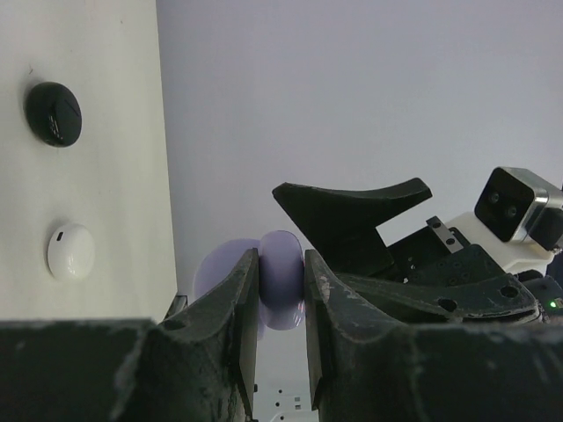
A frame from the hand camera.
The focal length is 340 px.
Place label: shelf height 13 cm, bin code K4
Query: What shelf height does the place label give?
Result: 13 cm
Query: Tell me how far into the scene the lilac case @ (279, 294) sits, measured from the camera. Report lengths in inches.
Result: 5.6
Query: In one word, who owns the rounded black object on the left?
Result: Unknown; the photo can't tell.
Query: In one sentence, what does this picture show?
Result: Dark gripper fingers are around a smooth pale lilac object, with a black rounded object and a white rounded object on a light surface to the left and black robotic hardware on the right.
